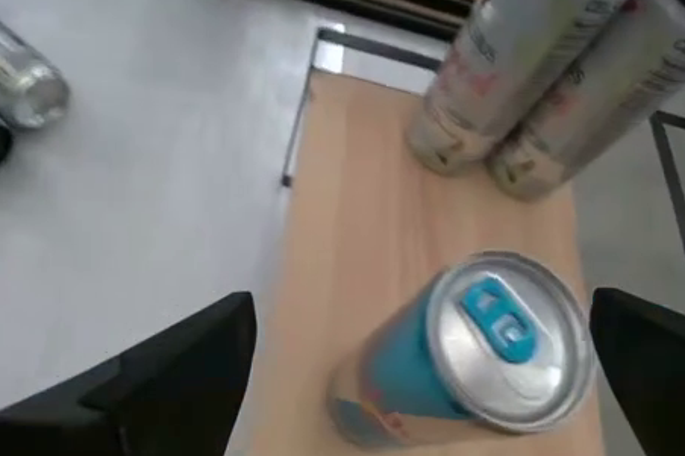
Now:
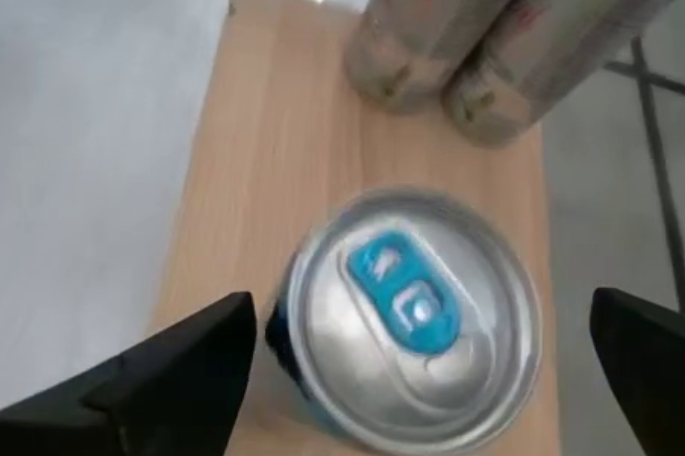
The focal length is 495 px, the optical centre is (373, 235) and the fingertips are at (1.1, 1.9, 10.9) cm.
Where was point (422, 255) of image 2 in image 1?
[508, 296]
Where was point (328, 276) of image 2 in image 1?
[448, 309]
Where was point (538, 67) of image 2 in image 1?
[571, 142]
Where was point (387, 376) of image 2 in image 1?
[495, 376]
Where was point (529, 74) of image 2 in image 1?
[563, 148]
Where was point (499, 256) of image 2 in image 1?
[559, 296]
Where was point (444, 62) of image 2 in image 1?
[491, 138]
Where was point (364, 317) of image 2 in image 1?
[475, 337]
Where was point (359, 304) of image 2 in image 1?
[471, 329]
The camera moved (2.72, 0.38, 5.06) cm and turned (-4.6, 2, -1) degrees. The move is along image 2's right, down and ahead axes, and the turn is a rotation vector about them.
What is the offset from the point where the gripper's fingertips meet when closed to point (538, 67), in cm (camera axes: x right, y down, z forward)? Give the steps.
In image 1: (571, 142)
Lens distortion: small
Without the rotation = (571, 142) rotated by (4.6, -2, 1) degrees = (557, 105)
Disparity in y = 105 - 67 = 38 px
Pixels from centre = 105 - 235 = -130 px
Depth = (focal length * move down - pixels from centre * move ahead) / disparity = (495 * 0.38 - (-130) * 5.06) / 38 = (188.1 - (-657.8)) / 38 = 845.9 / 38 = 22.3 cm
Right of the camera = (x - centre x) * depth / focal length = (538 - 373) * 22.3 / 495 = 7.4 cm
Down from the camera = (y - centre y) * depth / focal length = (67 - 235) * 22.3 / 495 = -7.6 cm
Offset = (right, down, depth) - fingertips = (7.4, -7.6, 22.3) - (1.1, 1.9, 10.9) = (6.3, -9.5, 11.4) cm
Between the fingers? no
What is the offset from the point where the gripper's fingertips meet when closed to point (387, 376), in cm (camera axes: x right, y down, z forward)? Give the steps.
In image 1: (495, 376)
Lens distortion: small
Without the rotation = (495, 376) rotated by (4.6, -2, 1) degrees = (473, 335)
Disparity in x = 473 - 387 = 86 px
Pixels from centre = 473 - 373 = 100 px
Depth = (focal length * move right - pixels from centre * move ahead) / disparity = (495 * 2.72 - 100 * 5.06) / 86 = (1346.4 - 506) / 86 = 840.4 / 86 = 9.8 cm
Right of the camera = (x - centre x) * depth / focal length = (387 - 373) * 9.8 / 495 = 0.3 cm
Down from the camera = (y - centre y) * depth / focal length = (376 - 235) * 9.8 / 495 = 2.8 cm
Offset = (right, down, depth) - fingertips = (0.3, 2.8, 9.8) - (1.1, 1.9, 10.9) = (-0.8, 0.9, -1.1) cm
Between the fingers? yes
